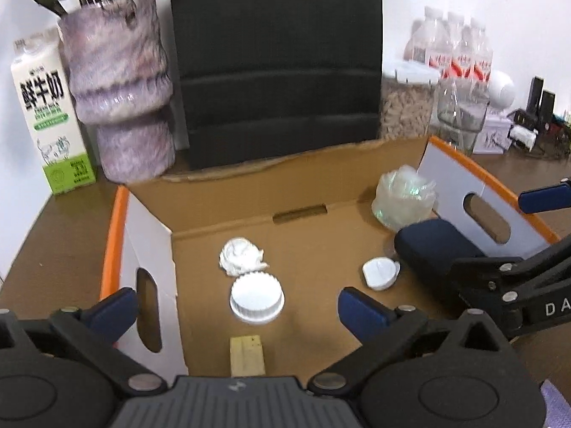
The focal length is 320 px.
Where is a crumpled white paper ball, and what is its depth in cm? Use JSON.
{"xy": [242, 256], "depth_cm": 26.1}
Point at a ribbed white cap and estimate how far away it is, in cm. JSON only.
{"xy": [257, 298], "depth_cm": 22.6}
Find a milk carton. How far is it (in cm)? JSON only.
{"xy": [51, 111], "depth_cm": 35.4}
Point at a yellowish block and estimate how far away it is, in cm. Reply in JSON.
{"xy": [246, 355], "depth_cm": 19.2}
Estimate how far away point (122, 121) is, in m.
0.35
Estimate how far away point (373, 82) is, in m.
0.36
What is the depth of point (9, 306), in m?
0.25
